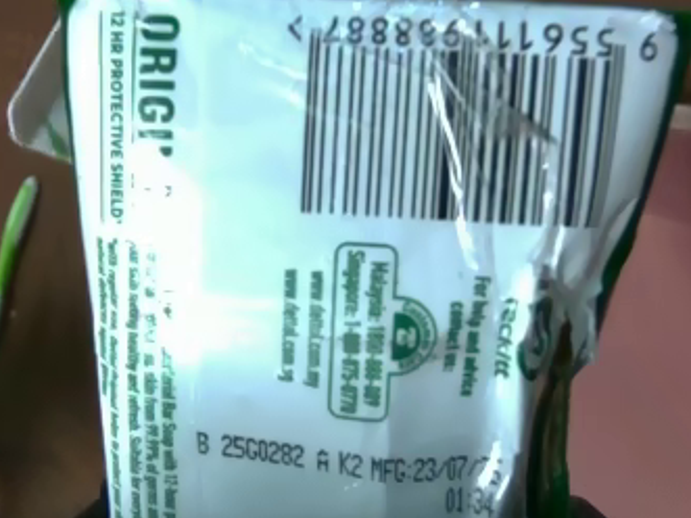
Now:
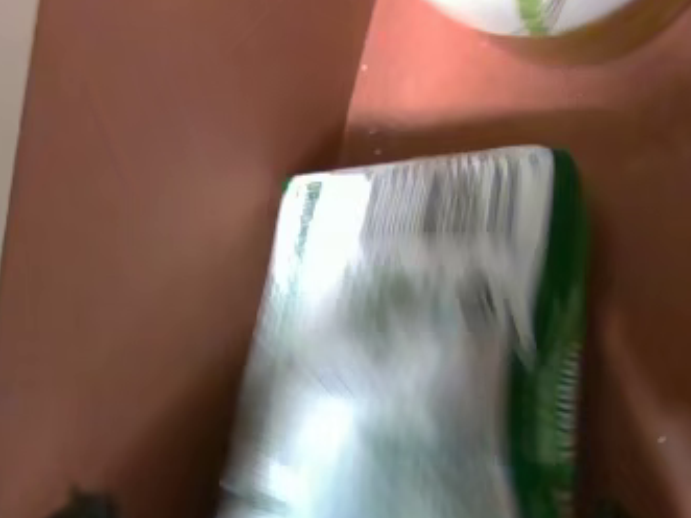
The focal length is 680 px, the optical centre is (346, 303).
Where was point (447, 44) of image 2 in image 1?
hidden
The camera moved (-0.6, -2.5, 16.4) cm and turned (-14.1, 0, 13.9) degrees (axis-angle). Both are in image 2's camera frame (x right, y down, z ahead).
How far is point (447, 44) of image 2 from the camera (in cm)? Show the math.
Match in image 1: hidden, so can't triangulate
Estimated depth ≈ 13.5 cm
